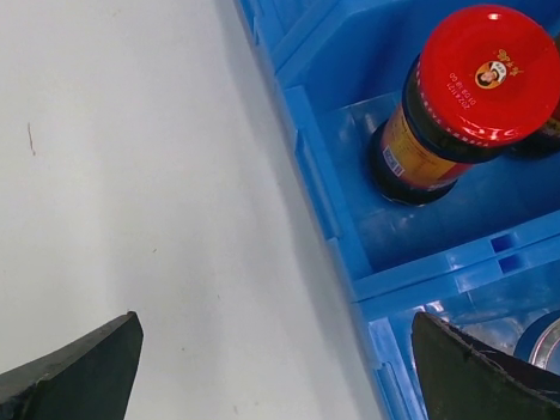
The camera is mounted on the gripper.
Input: How far should I advance the hand so its fingertips are level with the red lid @ [490, 77]?
Output: 12.1cm
Input: What's the lateral misalignment of the red lid @ [490, 77] relative to the jaws?
Output: Right by 9.8cm
